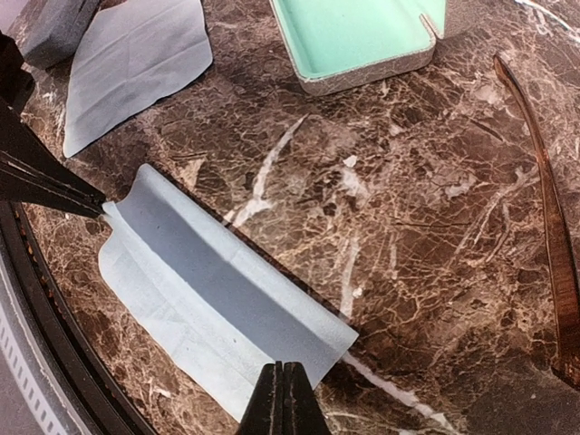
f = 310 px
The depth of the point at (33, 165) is 9.7 centimeters.
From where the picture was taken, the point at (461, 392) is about 10.1 centimeters away.
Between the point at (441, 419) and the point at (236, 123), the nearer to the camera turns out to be the point at (441, 419).
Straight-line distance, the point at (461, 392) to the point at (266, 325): 9.0 centimeters.
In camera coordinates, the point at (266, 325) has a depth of 12.7 centimeters.
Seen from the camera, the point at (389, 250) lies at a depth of 12.0 centimeters.
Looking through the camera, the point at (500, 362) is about 9.8 centimeters away.
